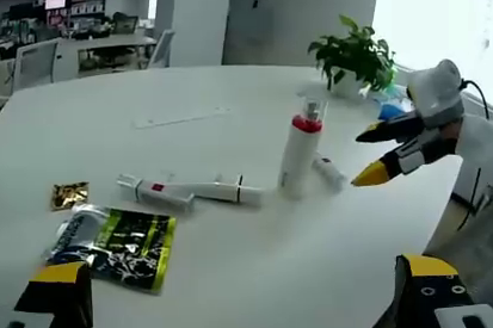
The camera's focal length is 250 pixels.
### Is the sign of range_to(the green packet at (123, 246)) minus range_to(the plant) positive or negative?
negative

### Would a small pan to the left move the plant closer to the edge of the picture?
yes

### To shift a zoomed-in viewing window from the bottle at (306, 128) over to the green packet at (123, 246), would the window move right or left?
left

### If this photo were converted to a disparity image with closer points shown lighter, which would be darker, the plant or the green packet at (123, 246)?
the plant

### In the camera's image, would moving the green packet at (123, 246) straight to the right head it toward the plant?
yes

